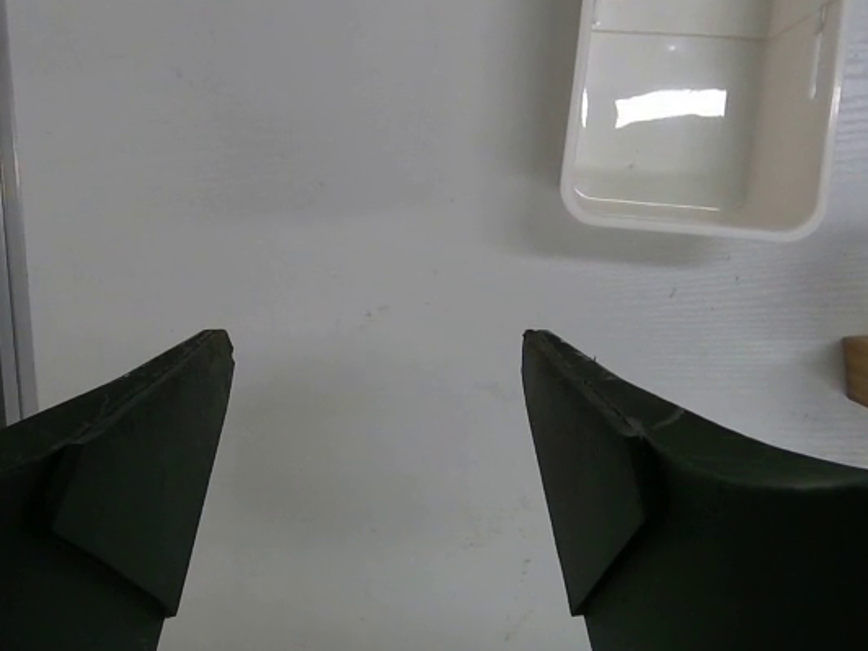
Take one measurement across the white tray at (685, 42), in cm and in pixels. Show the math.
Physical size: about 9.7 cm
Edge pixels: (579, 30), (841, 62)
Size in pixels = sqrt((841 - 579)^2 + (62 - 30)^2) = 264 px
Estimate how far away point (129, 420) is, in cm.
9.6
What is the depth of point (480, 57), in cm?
31.4
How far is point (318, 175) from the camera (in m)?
0.331
